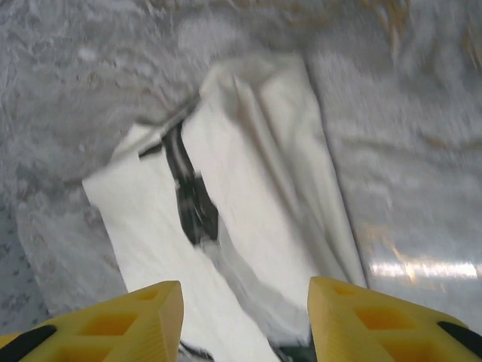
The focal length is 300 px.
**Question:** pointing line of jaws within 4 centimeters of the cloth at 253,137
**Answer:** Yes

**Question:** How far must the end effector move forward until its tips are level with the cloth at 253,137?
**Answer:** 10.0 centimeters

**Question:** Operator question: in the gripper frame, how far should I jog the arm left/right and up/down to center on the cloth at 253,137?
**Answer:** Right 0.6 centimeters / up 2.1 centimeters

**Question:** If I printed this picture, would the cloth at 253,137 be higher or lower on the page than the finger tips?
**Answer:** Higher

